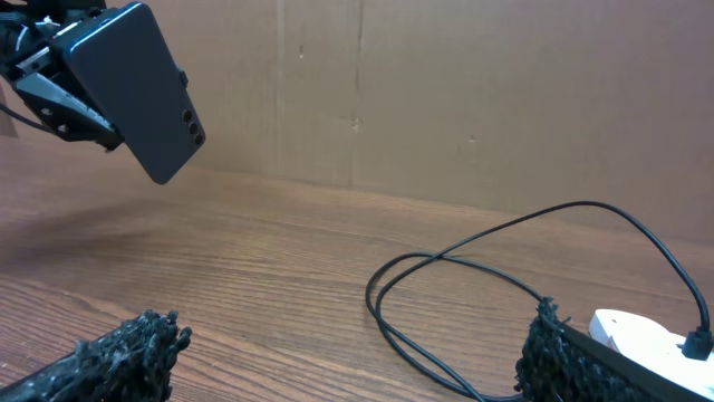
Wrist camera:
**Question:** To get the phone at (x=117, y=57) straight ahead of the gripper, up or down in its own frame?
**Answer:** up

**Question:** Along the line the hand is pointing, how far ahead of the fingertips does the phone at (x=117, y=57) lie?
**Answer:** about 8.6 inches

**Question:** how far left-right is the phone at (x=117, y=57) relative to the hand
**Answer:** 7.1 inches left

